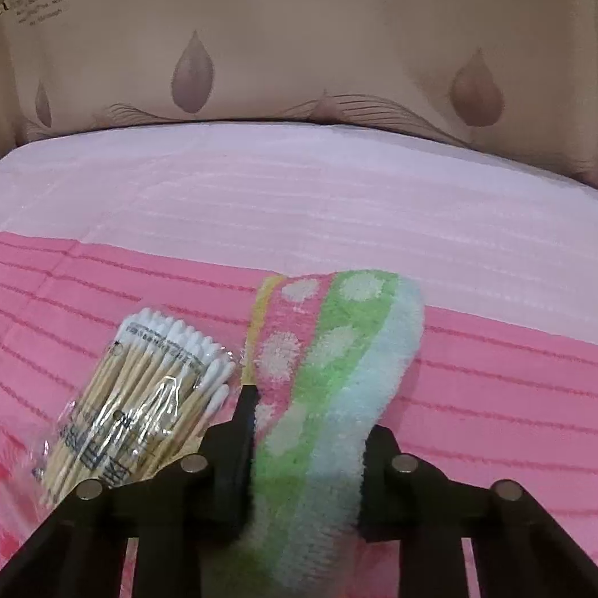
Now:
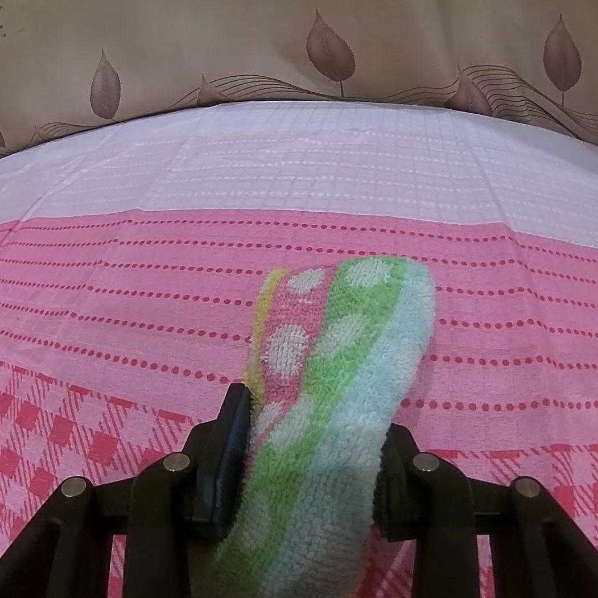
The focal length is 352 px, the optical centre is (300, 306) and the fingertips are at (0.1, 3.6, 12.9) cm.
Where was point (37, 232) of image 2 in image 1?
[109, 271]
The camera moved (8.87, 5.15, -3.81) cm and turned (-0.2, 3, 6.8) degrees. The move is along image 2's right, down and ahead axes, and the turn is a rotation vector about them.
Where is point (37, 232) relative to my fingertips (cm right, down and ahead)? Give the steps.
In image 1: (109, 271)
Lens distortion: too large to triangulate
Estimated depth: about 22.3 cm
Right of the camera: about -21.4 cm
Down from the camera: about -6.0 cm
Offset = (right, down, depth) - fingertips = (-21.4, -6.0, 22.3) - (0.1, 3.6, 12.9) = (-21.5, -9.6, 9.4) cm
Between the fingers? no
